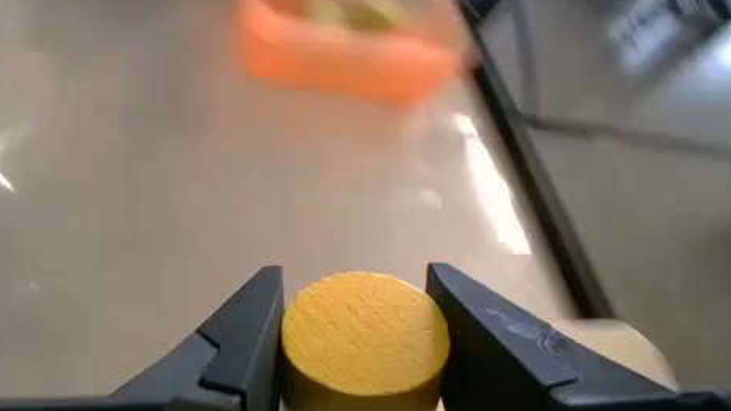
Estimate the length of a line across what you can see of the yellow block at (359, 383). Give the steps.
True size ≈ 2.4 cm
Edges: (287, 383), (437, 383)
Size in the image = 437 - 287 = 150 px
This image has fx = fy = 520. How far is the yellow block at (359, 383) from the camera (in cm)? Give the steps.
Distance from the camera = focal length × true size / size in the image = 520 × 2.4 / 150 = 8.3 cm
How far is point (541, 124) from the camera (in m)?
1.970
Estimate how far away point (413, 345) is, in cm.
8.5
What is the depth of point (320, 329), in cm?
8.6
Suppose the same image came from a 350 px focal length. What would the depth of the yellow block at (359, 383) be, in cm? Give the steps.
Distance from the camera = focal length × true size / size in the image = 350 × 2.4 / 150 = 5.6 cm
